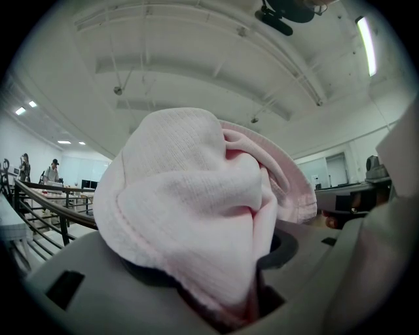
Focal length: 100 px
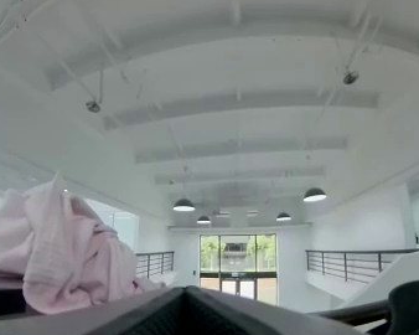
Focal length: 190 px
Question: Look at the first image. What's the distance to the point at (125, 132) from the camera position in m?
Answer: 3.16m

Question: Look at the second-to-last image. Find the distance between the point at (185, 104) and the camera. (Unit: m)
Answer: 2.67m

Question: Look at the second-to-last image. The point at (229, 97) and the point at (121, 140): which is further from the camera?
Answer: the point at (121, 140)

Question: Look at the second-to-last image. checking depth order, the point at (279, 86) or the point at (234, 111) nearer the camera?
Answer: the point at (279, 86)

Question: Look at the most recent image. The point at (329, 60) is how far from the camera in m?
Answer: 2.39m

